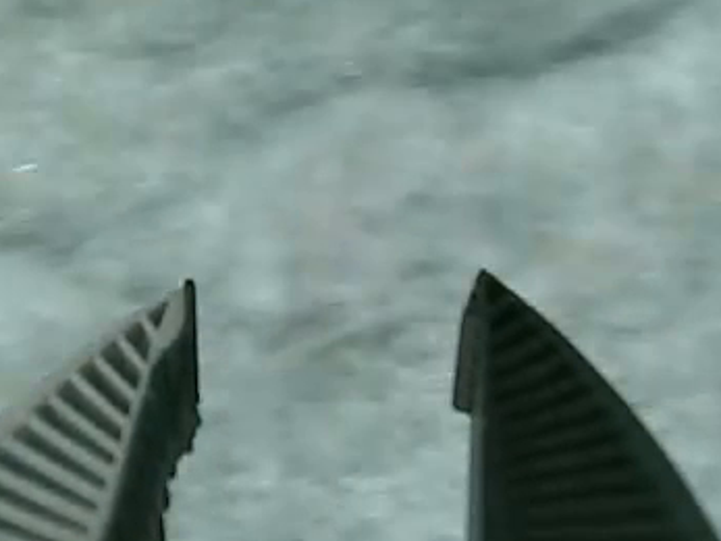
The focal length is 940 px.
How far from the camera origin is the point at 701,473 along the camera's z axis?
19.0cm

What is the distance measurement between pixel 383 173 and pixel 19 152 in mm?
60

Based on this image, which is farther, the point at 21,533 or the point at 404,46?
the point at 404,46

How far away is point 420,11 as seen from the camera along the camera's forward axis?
0.473ft

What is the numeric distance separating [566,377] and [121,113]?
81 millimetres

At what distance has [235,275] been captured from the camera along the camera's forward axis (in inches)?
6.41

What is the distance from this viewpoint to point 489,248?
16.4 centimetres

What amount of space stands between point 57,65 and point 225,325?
0.054 metres

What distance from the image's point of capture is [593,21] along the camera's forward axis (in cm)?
14.7

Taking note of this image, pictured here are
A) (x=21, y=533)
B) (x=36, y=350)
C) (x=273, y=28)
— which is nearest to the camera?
(x=21, y=533)

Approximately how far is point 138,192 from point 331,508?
0.246 feet

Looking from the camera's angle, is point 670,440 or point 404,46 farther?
point 670,440

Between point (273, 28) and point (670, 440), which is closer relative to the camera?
point (273, 28)

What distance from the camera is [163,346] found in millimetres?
115

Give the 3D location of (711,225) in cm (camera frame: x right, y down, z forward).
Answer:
(6.0, -0.8, 16.5)

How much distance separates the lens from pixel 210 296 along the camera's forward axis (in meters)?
0.164

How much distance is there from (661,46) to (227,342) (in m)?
0.088

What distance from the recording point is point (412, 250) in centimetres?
16.3

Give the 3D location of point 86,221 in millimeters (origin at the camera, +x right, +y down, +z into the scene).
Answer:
(-47, -8, 156)

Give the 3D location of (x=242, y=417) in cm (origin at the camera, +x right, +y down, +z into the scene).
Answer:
(-2.2, 2.7, 17.6)

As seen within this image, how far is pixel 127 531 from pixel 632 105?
105 millimetres

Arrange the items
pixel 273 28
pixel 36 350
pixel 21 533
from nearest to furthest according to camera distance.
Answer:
pixel 21 533 → pixel 273 28 → pixel 36 350

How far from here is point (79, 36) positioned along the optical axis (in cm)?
14.2
